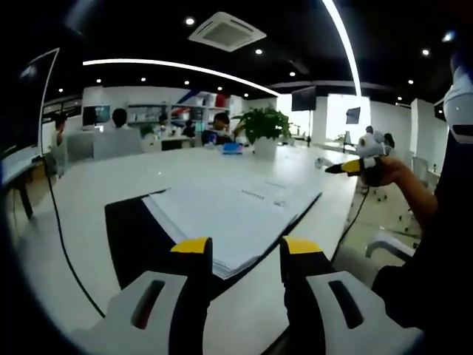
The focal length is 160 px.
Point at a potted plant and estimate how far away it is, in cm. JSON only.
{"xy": [264, 125], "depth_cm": 83.9}
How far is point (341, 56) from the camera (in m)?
2.339
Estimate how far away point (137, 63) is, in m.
2.690
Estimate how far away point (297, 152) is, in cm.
130.1
